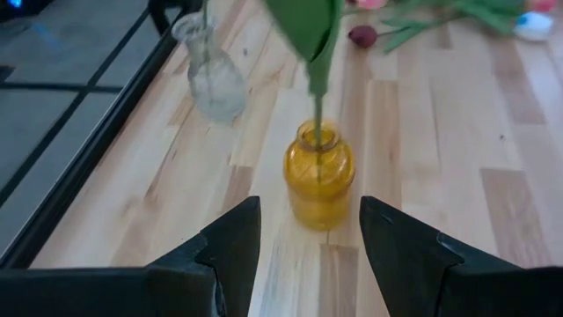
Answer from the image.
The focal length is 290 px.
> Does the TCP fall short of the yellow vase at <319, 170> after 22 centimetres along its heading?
no
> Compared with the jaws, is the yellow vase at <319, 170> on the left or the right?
right
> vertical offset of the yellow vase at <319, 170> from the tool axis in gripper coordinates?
down 3.1 centimetres
